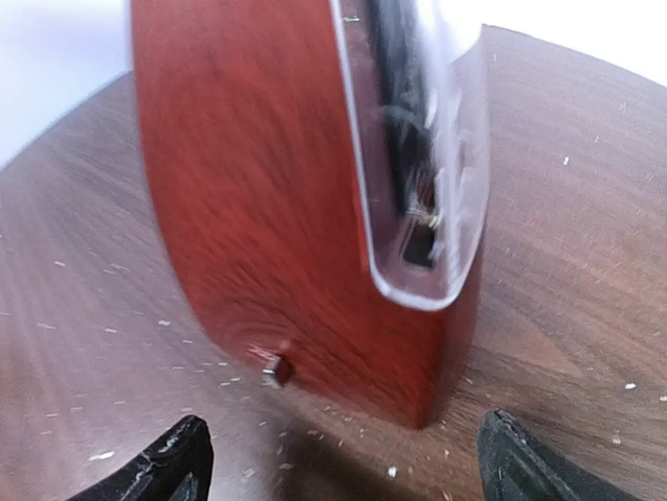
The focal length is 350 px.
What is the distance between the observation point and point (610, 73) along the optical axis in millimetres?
292

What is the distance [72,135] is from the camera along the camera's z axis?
1.074ft

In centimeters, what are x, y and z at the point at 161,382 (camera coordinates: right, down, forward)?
(-8.0, 6.0, 13.7)

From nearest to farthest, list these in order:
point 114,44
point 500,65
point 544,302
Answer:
1. point 544,302
2. point 500,65
3. point 114,44

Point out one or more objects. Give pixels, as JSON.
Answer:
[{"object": "metronome", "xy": [302, 188]}]

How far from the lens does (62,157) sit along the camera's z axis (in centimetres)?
29.5

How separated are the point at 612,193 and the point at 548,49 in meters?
0.27

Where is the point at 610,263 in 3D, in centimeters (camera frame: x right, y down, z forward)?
(14.3, 0.8, 14.9)

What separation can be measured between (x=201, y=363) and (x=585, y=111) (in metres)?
0.34

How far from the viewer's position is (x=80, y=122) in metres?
0.35

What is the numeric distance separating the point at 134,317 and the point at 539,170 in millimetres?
250

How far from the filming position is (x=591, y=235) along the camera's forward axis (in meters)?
0.16

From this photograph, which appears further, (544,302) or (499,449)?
(544,302)

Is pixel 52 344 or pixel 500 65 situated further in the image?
pixel 500 65

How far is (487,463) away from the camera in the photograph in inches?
3.29

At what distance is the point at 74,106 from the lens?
1.308 ft

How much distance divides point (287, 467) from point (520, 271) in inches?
5.25

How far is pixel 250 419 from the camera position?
0.413 feet
